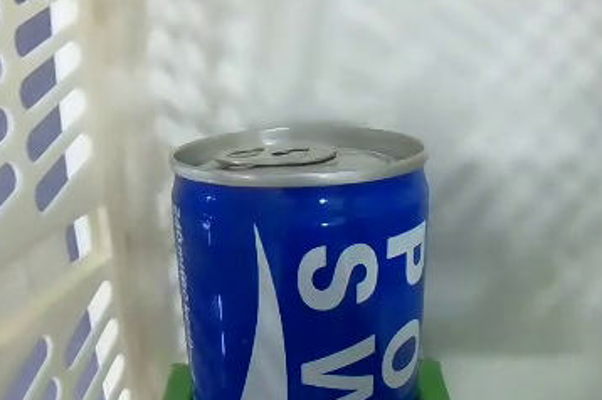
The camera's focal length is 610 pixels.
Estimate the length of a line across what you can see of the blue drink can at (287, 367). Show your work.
Real span ≈ 4.4 cm
Edge pixels: (192, 371), (415, 362)
Apparent span = √((415 − 192)² + (371 − 362)²) = 223 px
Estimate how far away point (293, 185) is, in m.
0.10
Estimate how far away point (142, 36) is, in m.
0.15
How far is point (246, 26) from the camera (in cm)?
14.4
